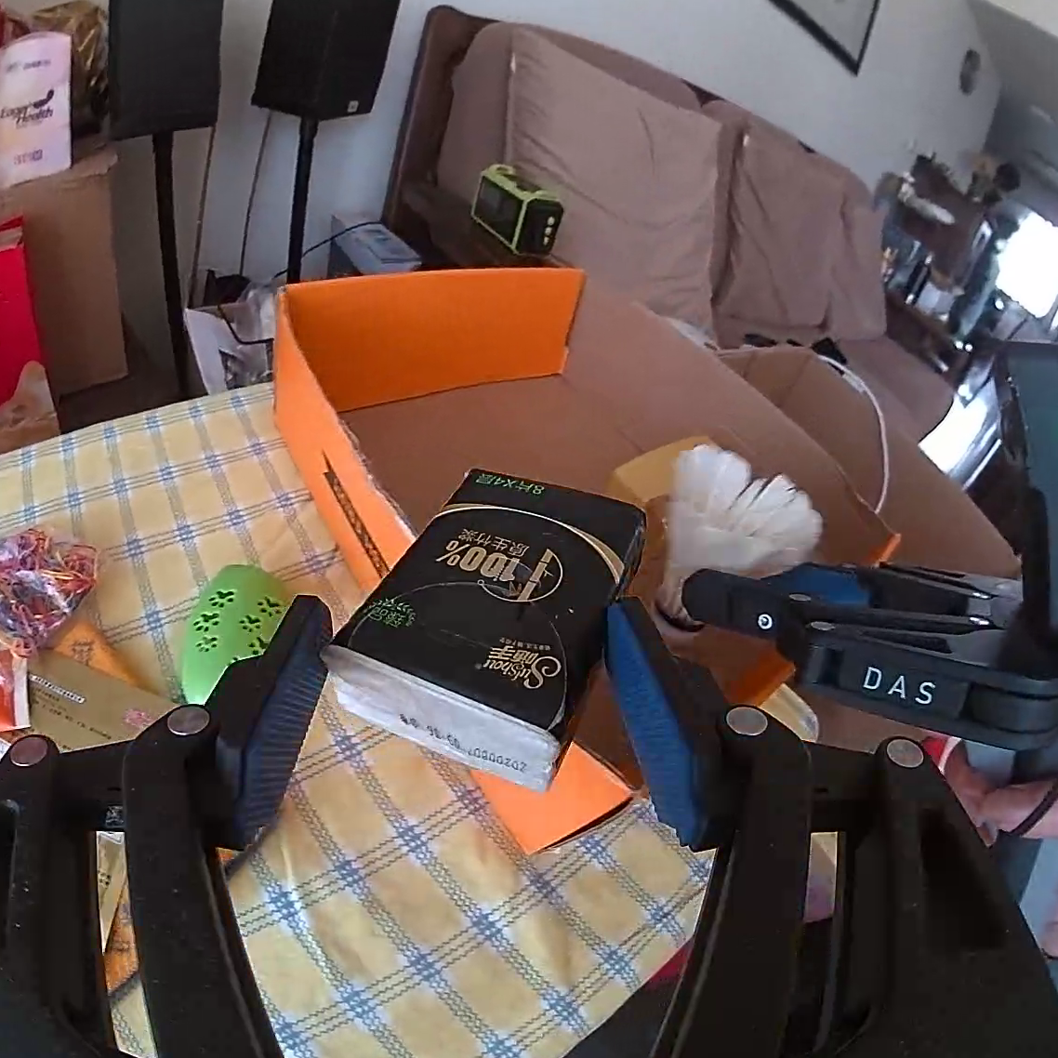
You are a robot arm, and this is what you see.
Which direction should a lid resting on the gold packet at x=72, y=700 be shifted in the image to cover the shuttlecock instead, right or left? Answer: right
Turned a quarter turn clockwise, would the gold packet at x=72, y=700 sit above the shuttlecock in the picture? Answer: yes
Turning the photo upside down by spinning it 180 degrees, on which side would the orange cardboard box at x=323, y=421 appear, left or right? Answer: right
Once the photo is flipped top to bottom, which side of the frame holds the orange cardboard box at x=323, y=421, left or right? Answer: left
